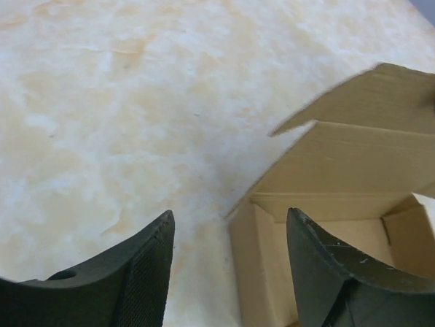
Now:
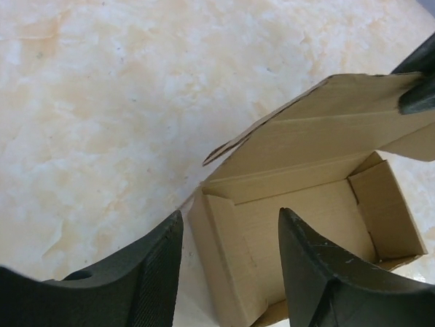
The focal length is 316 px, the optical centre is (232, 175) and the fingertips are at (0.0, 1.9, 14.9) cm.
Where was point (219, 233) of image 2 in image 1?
[260, 241]
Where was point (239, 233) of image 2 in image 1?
[275, 249]
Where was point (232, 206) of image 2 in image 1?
[272, 222]
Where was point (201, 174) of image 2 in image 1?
[247, 187]
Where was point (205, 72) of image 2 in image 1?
[261, 101]
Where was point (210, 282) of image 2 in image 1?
[241, 289]
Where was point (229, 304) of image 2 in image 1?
[259, 308]
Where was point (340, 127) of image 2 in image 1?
[381, 145]
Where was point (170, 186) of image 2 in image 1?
[218, 194]
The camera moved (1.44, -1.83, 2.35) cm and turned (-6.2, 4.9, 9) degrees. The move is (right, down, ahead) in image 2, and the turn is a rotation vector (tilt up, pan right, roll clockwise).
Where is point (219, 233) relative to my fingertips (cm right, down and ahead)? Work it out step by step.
Same point in image 1: (260, 241)
Lens distortion: small
With the camera's turn undone = (260, 241) rotated by (6.2, -4.9, -9) degrees = (240, 203)
Disparity in y = 203 - 233 = -30 px
Pixels from centre = 203 - 175 = 28 px
Depth = (focal length * move down - pixels from centre * move ahead) / disparity = (316 * (-1.83) - 28 * 2.35) / (-30) = (-578.28 - 65.8) / (-30) = -644.08 / (-30) = 21.5 cm
Right of the camera = (x - centre x) * depth / focal length = (219 - 232) * 21.5 / 316 = -0.9 cm
Down from the camera = (y - centre y) * depth / focal length = (233 - 175) * 21.5 / 316 = 3.9 cm
Offset = (right, down, depth) - fingertips = (-0.9, 3.9, 21.5) - (0.0, 1.9, 14.9) = (-0.9, 2.0, 6.6) cm
Is that point where the fingertips would close? no
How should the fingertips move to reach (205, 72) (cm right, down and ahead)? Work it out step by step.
Same point in image 1: (261, 101)
Lens distortion: small, but there's too little parallax to triangulate reliably
Estimated depth: about 31.9 cm
Right of the camera = (x - centre x) * depth / focal length = (205 - 232) * 31.9 / 316 = -2.7 cm
Down from the camera = (y - centre y) * depth / focal length = (72 - 175) * 31.9 / 316 = -10.4 cm
Offset = (right, down, depth) - fingertips = (-2.7, -10.4, 31.9) - (0.0, 1.9, 14.9) = (-2.7, -12.3, 17.0) cm
Is that point where the fingertips would close? no
